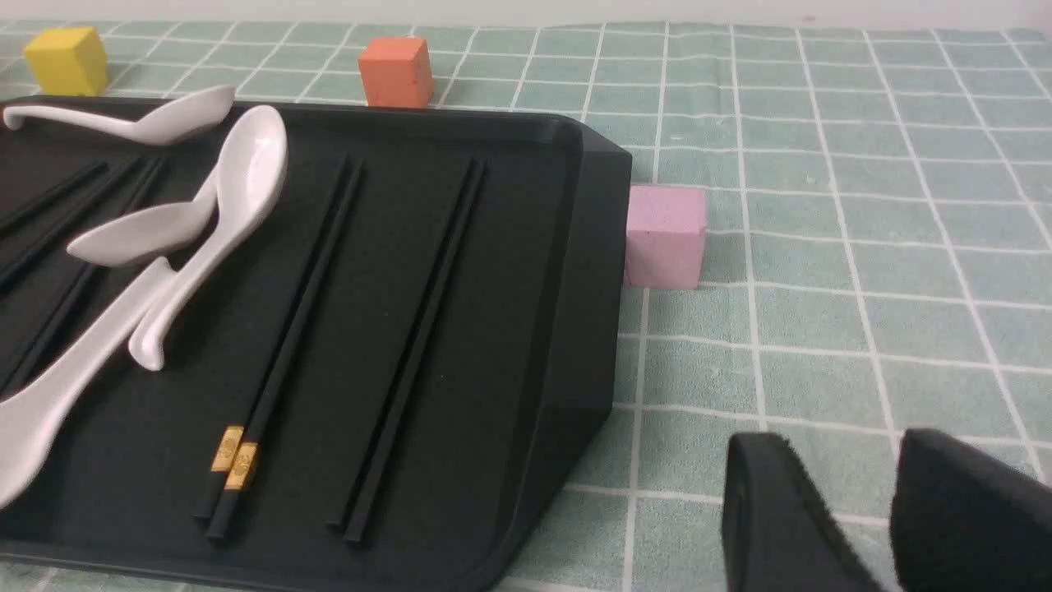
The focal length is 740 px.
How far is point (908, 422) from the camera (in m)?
0.305
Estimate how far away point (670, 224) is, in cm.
35.0
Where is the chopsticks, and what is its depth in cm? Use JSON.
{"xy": [288, 330], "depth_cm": 35.1}
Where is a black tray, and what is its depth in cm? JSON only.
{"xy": [574, 271], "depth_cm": 33.2}
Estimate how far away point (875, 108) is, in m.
0.491
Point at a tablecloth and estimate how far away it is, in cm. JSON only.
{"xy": [822, 271], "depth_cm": 37.6}
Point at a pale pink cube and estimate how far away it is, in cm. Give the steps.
Pixel: (663, 238)
Opposite edges: (662, 289), (669, 185)
Apparent size = √((669 − 662)² + (289 − 185)²) = 104 px
Real size ≈ 5.1 cm
Distance from the camera = focal length × real size ÷ apparent size = 740 × 5.1 ÷ 104 = 36.3 cm
